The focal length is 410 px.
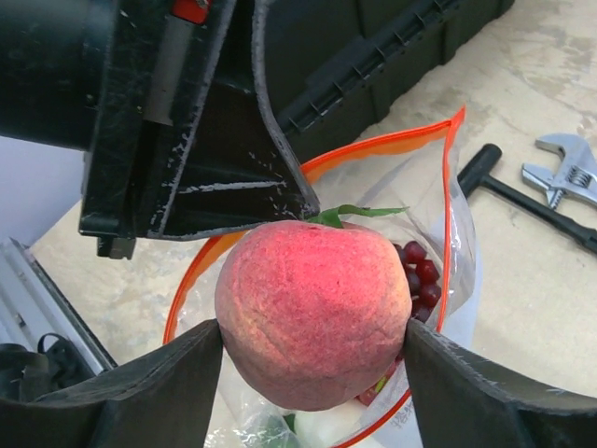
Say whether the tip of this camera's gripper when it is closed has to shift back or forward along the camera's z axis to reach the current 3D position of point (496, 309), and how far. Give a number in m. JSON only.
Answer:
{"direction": "forward", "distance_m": 0.208}

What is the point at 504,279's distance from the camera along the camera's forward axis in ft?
1.193

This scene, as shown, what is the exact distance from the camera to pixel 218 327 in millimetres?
131

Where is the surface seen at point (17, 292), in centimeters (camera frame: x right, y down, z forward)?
(-35.4, 8.7, 52.2)

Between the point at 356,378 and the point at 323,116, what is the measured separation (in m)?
0.294

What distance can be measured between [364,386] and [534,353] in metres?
0.275

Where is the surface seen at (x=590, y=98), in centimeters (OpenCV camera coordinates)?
(32.0, -13.7, 42.4)

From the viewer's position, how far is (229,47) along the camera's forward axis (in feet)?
0.402

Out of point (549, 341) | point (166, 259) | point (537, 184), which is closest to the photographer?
point (549, 341)

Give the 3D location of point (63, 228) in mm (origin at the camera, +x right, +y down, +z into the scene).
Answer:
(-316, 6, 559)

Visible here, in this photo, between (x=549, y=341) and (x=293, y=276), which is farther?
(x=549, y=341)

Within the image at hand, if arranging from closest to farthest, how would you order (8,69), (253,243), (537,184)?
(8,69), (253,243), (537,184)

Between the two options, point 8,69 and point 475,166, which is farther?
point 475,166

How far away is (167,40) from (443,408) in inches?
4.44

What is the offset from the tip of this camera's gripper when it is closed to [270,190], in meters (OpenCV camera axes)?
(-0.017, -0.052, 0.028)

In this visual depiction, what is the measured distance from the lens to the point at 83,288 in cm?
50.0

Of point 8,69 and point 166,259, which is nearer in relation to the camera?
point 8,69

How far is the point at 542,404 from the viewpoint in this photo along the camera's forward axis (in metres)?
0.064

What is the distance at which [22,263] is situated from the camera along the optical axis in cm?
54.4

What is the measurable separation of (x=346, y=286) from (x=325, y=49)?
29.7 centimetres

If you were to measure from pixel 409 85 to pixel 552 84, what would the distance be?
16.0cm

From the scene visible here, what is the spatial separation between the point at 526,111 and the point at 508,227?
149mm

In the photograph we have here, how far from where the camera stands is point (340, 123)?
0.428m

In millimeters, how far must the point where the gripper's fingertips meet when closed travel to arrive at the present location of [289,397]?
27

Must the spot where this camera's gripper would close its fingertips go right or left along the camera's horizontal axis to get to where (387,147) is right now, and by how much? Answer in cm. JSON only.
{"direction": "right", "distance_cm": 3.5}

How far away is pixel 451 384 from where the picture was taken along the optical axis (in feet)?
0.298

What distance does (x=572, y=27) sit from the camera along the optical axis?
0.477 meters
